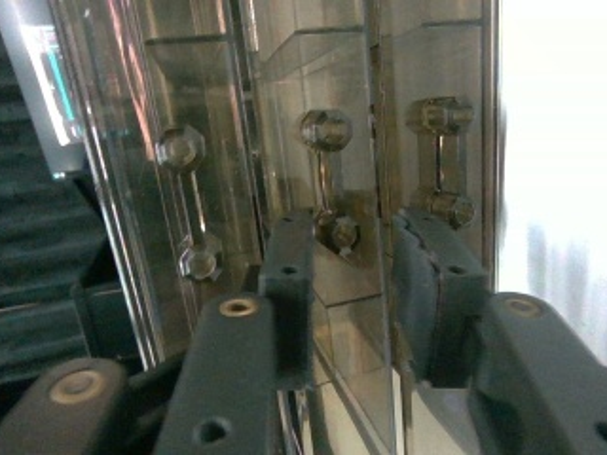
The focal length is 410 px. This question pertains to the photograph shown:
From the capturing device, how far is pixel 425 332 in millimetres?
75

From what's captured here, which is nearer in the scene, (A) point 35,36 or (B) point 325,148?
(B) point 325,148

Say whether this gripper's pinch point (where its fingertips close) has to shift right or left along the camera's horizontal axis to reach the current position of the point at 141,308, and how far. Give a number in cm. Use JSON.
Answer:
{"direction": "left", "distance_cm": 4.8}

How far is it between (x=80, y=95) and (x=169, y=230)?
31 millimetres

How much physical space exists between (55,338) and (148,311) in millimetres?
1933

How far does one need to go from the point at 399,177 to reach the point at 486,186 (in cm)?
3.4

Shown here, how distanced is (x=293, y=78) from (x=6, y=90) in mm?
1799

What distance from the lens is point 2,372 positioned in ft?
5.57

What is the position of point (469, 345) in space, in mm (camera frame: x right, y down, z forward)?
(29, 20, 70)

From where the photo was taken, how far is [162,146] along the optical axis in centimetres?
8.4

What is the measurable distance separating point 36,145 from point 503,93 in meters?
1.78

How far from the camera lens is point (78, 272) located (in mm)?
1662

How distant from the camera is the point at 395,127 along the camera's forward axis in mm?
99

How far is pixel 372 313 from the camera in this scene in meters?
0.10

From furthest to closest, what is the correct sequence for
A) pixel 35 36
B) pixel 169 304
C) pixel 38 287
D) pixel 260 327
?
1. pixel 38 287
2. pixel 35 36
3. pixel 169 304
4. pixel 260 327

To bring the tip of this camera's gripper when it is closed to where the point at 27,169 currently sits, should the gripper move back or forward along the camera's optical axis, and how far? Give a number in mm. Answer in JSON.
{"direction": "forward", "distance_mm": 1439}

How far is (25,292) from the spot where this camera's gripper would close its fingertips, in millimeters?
1909

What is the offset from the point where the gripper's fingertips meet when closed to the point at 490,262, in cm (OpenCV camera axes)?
(4.3, 0.3, 1.0)

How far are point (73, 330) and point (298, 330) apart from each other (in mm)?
1928

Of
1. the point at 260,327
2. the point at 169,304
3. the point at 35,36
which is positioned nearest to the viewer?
the point at 260,327

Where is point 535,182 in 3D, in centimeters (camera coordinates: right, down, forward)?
(6.2, -1.2, 10.7)

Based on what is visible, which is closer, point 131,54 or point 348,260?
point 131,54

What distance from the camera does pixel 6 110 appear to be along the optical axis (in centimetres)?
149.7

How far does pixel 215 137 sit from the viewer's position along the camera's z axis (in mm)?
88

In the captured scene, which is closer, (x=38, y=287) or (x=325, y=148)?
(x=325, y=148)

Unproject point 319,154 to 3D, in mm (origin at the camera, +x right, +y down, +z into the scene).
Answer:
(4, -17, 94)

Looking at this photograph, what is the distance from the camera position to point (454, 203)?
98 millimetres
